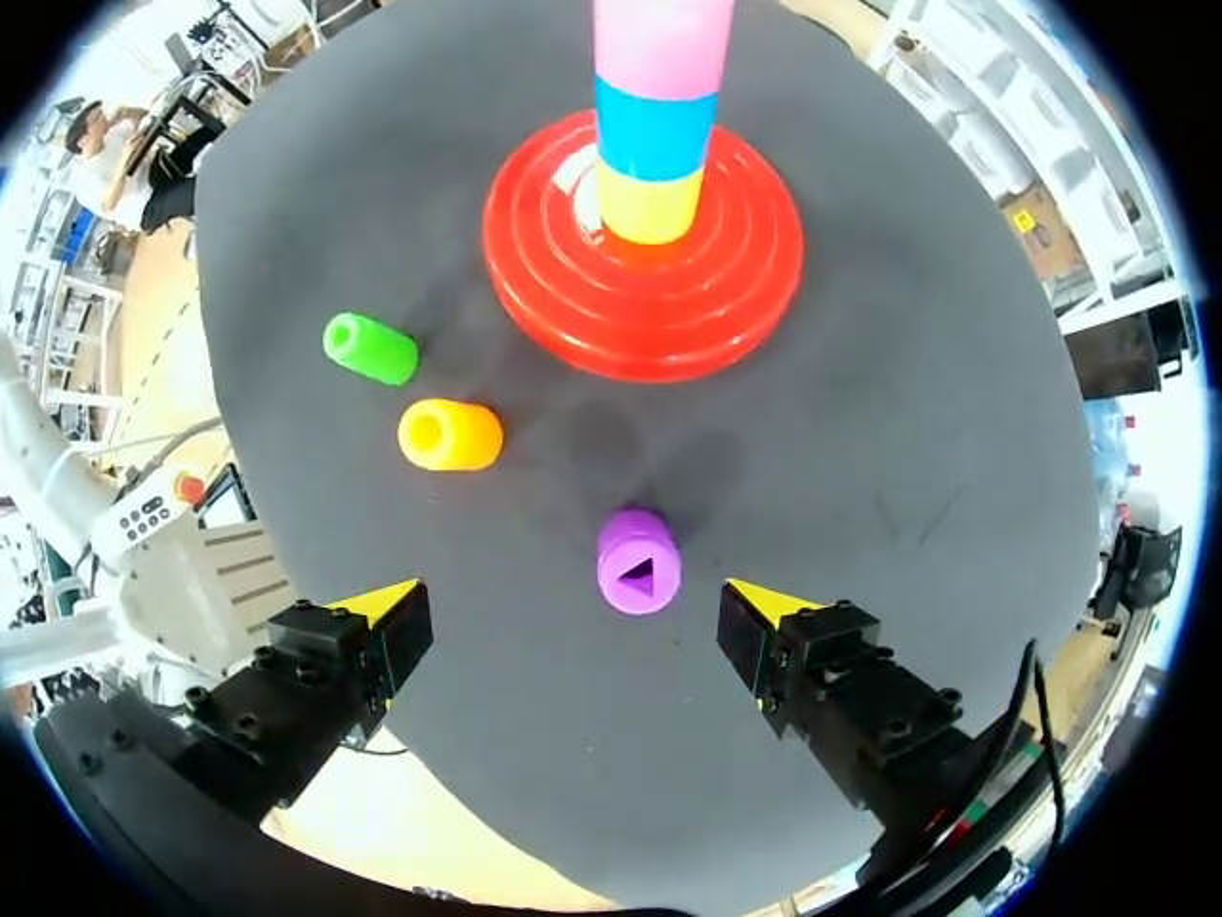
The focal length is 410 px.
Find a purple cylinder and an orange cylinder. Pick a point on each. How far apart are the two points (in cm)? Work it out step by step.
Purple cylinder: pixel (638, 554), depth ≈ 13.9 cm
Orange cylinder: pixel (443, 434), depth ≈ 14.8 cm
Difference across the image ≈ 8.5 cm
Depth difference = 14.8 - 13.9 = 0.9 cm
Straight-line distance = sqrt(difference across the image^2 + depth difference^2) = sqrt(8.5^2 + 0.9^2) = 8.5 cm
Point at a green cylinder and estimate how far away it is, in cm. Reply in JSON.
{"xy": [358, 342], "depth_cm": 15.5}
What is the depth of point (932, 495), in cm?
17.7
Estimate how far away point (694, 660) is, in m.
0.188
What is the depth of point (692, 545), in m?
0.190
